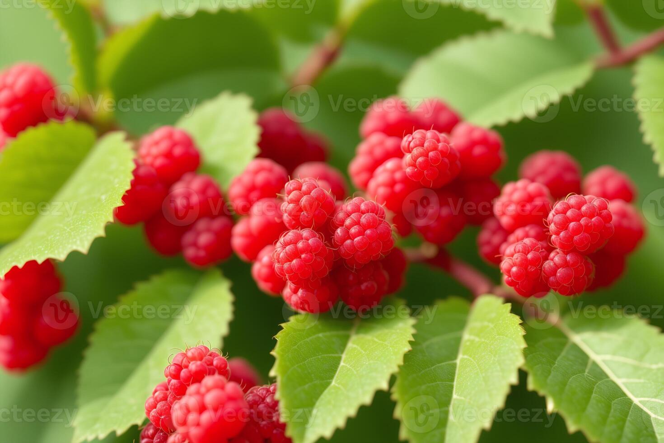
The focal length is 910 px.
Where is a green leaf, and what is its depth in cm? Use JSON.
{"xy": [501, 76], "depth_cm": 31.4}
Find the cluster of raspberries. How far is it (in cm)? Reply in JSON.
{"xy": [561, 226], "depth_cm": 23.7}
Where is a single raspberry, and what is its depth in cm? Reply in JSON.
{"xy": [362, 232], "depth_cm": 23.7}
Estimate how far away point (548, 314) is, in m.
0.270
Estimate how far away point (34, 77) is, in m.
0.299
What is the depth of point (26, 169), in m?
0.285
